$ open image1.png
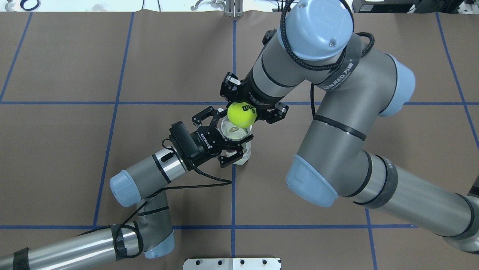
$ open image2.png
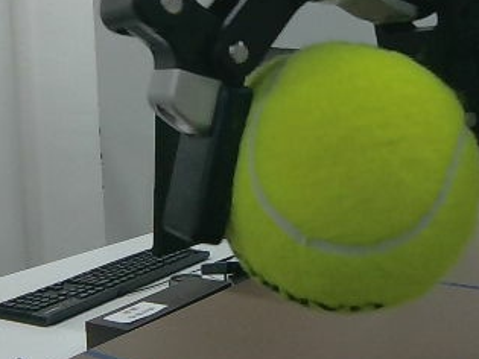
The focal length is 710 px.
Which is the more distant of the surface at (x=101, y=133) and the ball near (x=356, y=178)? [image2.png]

surface at (x=101, y=133)

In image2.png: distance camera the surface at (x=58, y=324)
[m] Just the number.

1.20

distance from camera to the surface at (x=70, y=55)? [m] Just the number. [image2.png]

2.40

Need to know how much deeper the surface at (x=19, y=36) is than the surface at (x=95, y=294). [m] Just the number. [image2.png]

1.23

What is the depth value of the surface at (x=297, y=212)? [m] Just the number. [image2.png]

0.21

